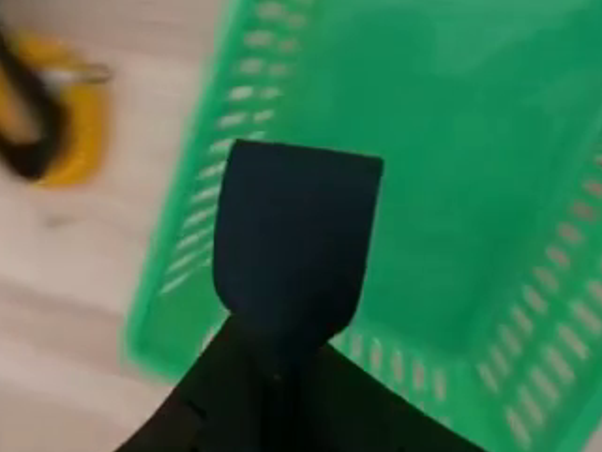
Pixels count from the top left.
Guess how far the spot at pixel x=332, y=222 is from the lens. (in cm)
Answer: approx. 8.4 centimetres
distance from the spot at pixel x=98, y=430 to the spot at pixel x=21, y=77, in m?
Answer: approx. 0.141 metres
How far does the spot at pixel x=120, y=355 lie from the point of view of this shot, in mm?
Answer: approx. 226 millimetres
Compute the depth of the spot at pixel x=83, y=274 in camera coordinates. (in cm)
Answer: approx. 21.9 centimetres
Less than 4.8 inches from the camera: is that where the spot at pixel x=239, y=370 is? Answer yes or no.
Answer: yes
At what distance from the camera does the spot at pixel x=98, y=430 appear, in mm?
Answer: approx. 237 millimetres
